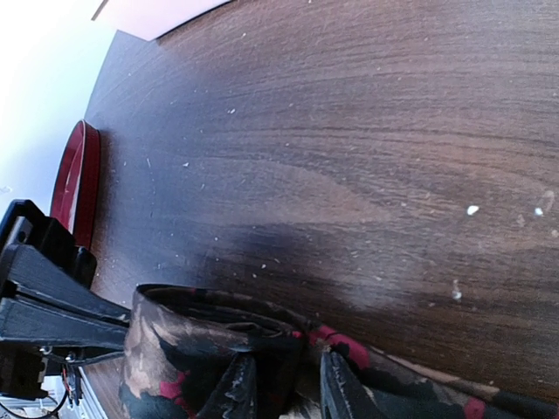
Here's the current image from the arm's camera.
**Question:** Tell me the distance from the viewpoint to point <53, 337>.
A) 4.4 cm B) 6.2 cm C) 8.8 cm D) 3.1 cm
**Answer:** C

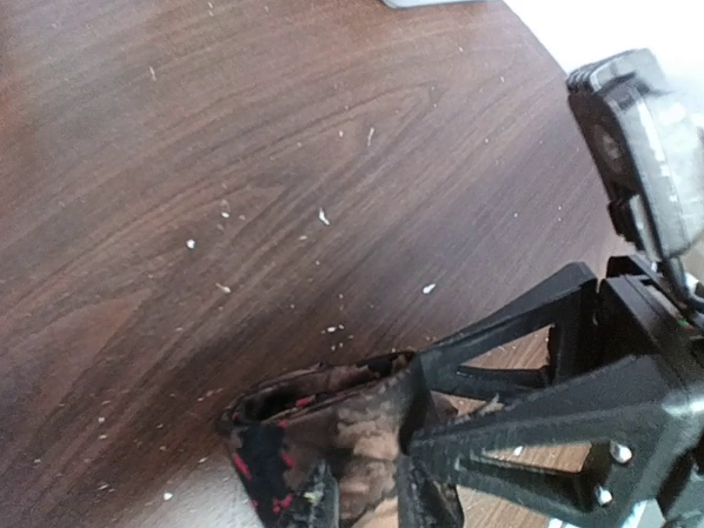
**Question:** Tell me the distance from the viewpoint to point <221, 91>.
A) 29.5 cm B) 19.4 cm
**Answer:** B

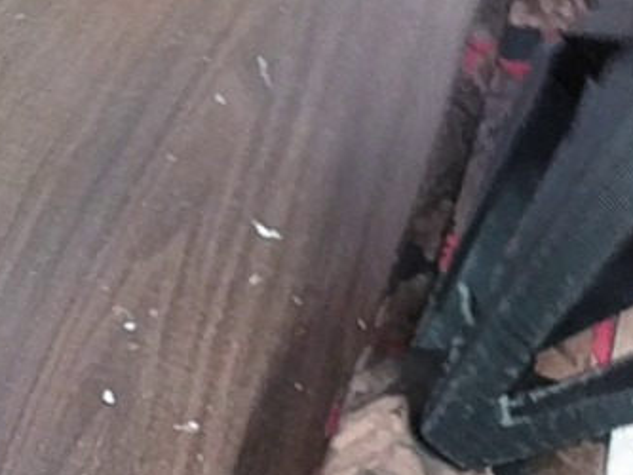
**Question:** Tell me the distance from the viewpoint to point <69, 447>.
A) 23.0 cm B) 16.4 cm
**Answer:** B

